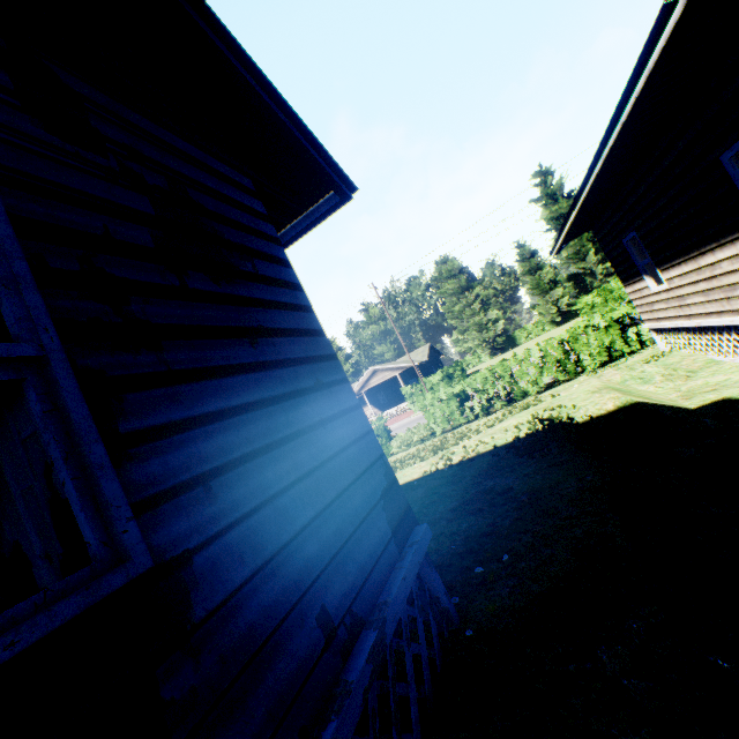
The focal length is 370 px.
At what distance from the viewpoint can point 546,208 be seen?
74.2m

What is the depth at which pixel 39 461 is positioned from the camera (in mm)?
4625

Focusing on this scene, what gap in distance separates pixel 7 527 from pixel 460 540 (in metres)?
6.02

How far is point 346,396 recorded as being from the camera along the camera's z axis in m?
3.04

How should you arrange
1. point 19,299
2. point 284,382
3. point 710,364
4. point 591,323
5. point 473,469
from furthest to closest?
1. point 591,323
2. point 710,364
3. point 473,469
4. point 284,382
5. point 19,299

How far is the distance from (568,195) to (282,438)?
3469 inches

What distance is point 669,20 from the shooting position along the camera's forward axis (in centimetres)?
316

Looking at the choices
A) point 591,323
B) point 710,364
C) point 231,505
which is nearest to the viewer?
point 231,505

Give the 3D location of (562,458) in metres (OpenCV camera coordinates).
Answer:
(2.66, 1.23, 5.07)

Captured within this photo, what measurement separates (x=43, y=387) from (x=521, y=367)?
15.1 meters

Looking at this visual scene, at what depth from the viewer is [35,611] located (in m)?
1.00

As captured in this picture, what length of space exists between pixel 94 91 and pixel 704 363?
11559 millimetres

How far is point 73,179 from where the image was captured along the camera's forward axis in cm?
170

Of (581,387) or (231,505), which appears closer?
(231,505)

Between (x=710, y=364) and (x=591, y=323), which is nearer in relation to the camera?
(x=710, y=364)

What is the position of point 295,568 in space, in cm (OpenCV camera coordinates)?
(-36, 95, 176)

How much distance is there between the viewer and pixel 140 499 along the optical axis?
4.31 ft

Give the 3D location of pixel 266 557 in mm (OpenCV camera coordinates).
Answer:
(-462, 839, 1652)

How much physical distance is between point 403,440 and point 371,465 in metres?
14.3

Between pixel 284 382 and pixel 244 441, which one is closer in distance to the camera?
pixel 244 441

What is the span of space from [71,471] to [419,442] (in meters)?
16.2

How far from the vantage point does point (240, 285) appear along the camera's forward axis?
247 centimetres

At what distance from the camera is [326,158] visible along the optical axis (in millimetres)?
3850
